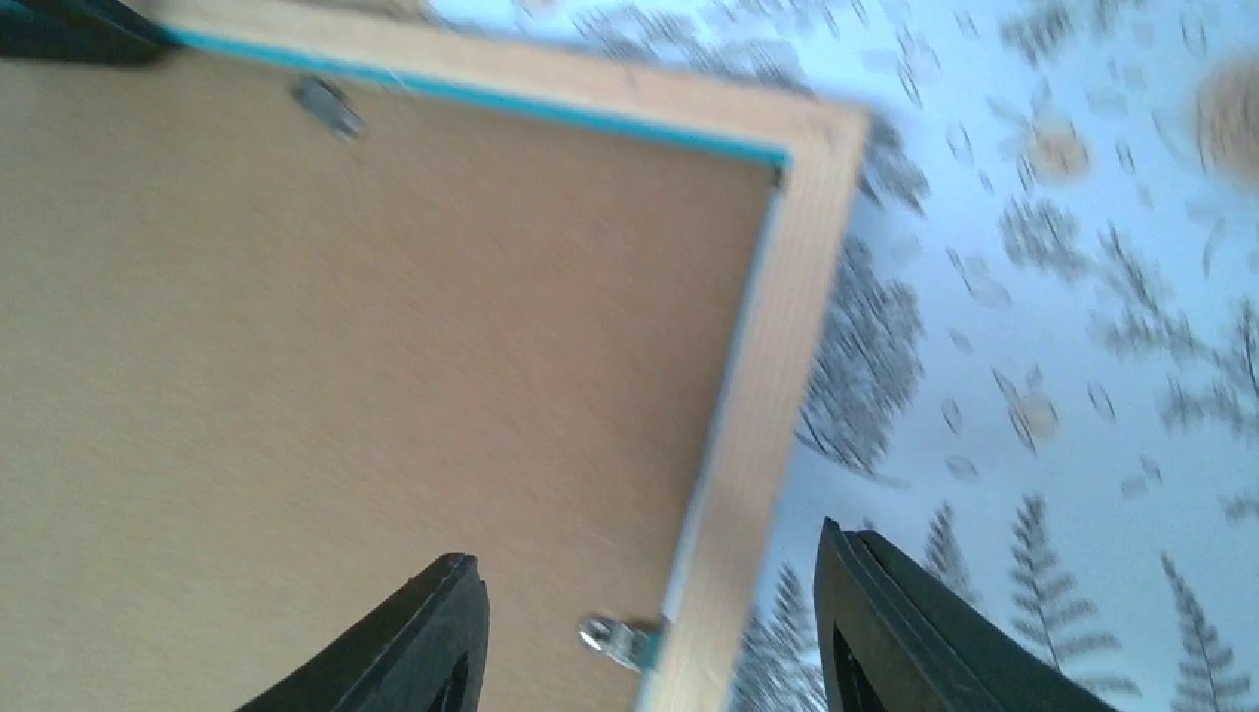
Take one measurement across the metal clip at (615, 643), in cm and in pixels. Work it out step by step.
Real size ≈ 1.9 cm
Edges: (579, 637), (658, 650)
Apparent size = √((658 - 579)² + (650 - 637)²) = 80 px
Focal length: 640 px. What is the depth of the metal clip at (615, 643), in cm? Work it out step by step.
Distance from the camera = focal length · real size / apparent size = 640 · 1.9 / 80 = 15.2 cm
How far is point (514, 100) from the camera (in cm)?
17.5
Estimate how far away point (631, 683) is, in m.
0.146
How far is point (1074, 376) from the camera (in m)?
0.148
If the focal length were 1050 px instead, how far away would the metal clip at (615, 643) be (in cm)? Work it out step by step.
Distance from the camera = focal length · real size / apparent size = 1050 · 1.9 / 80 = 24.9 cm
